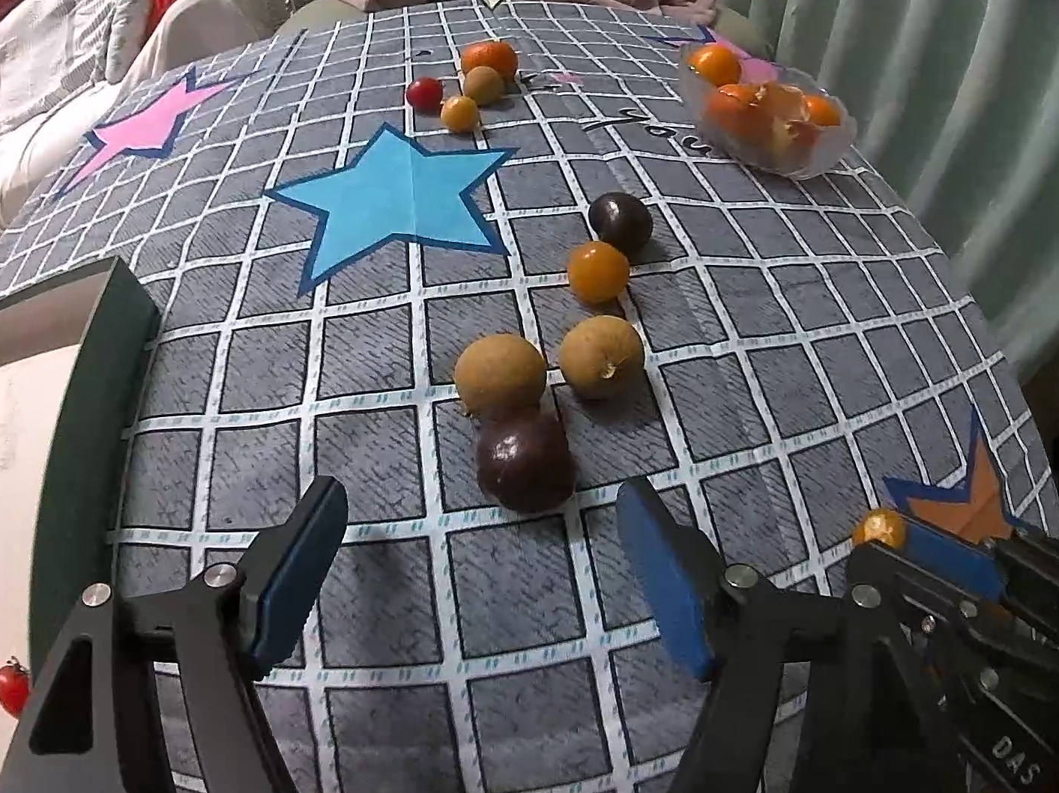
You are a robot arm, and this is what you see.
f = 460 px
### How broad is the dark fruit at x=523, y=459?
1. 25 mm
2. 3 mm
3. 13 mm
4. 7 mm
1

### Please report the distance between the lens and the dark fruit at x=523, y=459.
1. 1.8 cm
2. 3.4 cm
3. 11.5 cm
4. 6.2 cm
3

